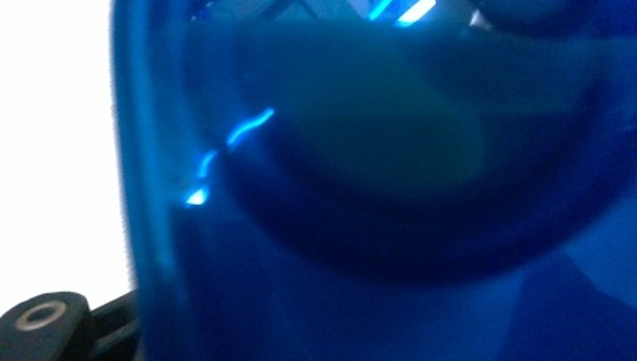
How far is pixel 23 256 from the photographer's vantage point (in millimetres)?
184

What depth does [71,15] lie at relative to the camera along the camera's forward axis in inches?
8.44

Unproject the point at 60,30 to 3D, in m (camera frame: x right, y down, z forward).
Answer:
(-0.169, -0.098, 0.213)

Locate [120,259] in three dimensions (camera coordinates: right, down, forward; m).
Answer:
(-0.110, 0.044, 0.180)

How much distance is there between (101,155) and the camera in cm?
19.3

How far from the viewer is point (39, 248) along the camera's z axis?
0.184 m

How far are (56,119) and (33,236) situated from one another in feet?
0.234

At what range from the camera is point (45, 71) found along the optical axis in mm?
207

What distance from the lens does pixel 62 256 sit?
7.19 inches

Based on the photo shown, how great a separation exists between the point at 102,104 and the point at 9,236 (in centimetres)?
9.2

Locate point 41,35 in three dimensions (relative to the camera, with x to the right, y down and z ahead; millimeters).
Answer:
(-182, -95, 213)

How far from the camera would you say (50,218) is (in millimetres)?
187

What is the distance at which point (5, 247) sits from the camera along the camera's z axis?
18.5 cm

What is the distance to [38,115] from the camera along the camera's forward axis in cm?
20.1

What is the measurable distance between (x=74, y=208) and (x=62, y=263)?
3.1 centimetres

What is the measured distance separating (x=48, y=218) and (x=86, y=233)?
2.6 cm
